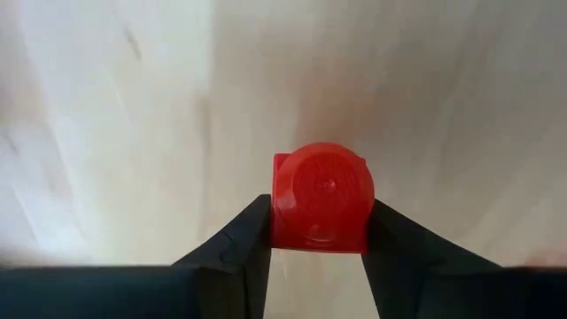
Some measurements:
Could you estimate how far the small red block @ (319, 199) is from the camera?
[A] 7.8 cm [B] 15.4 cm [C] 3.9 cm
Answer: [A]
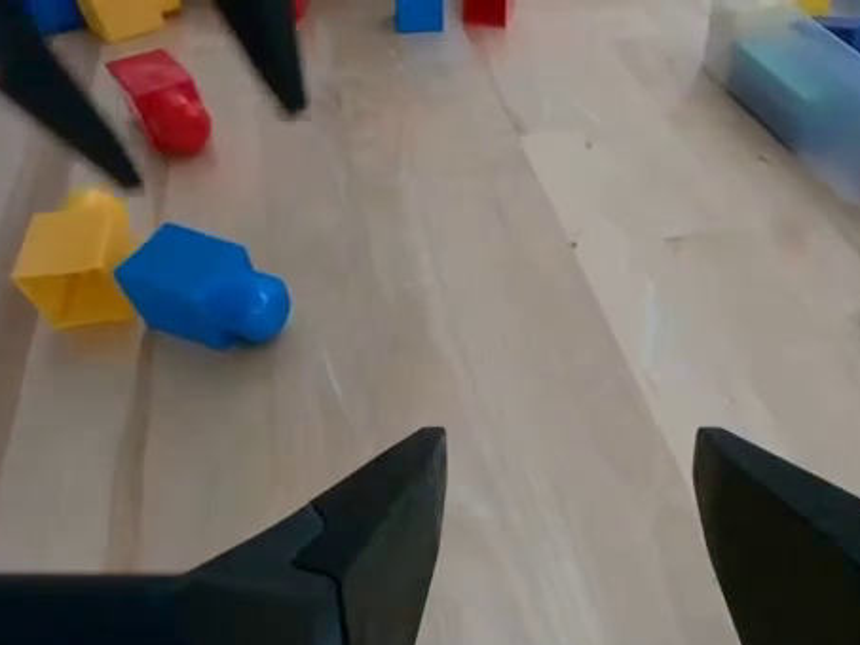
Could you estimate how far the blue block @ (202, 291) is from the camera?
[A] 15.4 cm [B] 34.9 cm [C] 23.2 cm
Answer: [C]
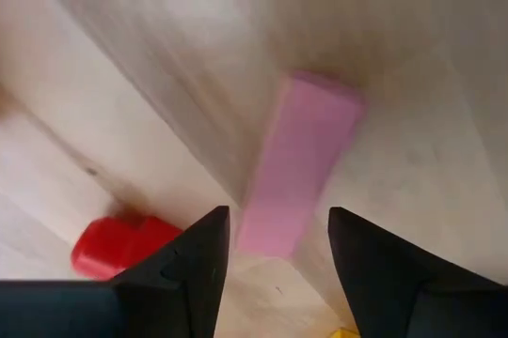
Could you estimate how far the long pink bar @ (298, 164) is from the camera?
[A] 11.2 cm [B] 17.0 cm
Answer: [A]
